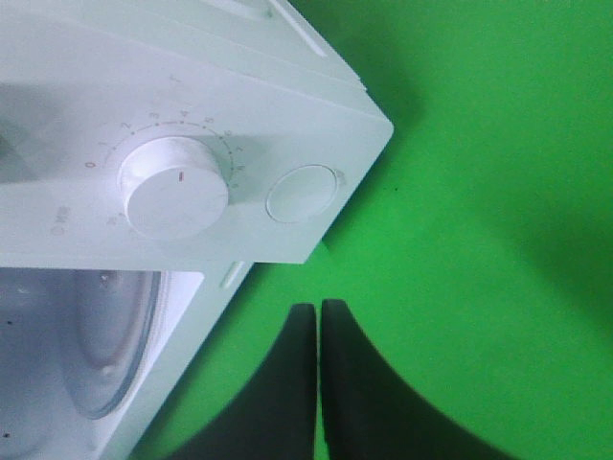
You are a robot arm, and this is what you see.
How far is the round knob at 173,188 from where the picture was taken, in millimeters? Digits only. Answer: 163
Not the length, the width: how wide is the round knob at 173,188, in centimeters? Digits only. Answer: 3.4
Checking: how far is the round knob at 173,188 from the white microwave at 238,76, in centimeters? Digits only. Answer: 4.4
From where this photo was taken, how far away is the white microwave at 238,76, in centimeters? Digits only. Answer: 16.4
